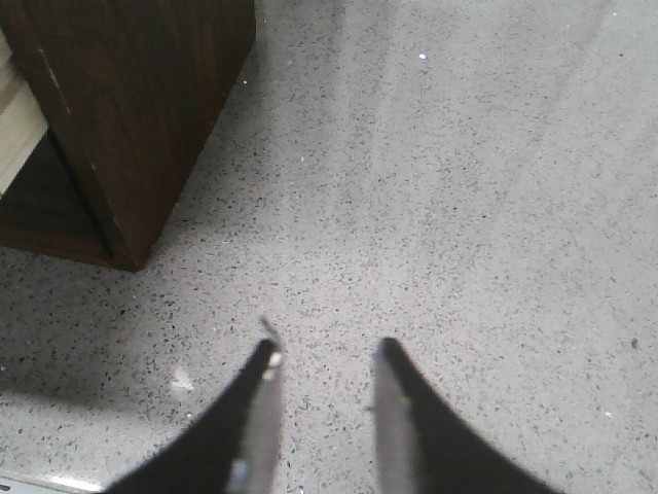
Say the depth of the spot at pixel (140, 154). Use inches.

10.6 in

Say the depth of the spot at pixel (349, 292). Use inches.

12.1 in

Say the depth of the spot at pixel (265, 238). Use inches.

12.9 in

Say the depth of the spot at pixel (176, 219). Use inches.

13.0 in

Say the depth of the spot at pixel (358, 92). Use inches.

16.6 in

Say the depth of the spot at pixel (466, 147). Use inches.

15.3 in

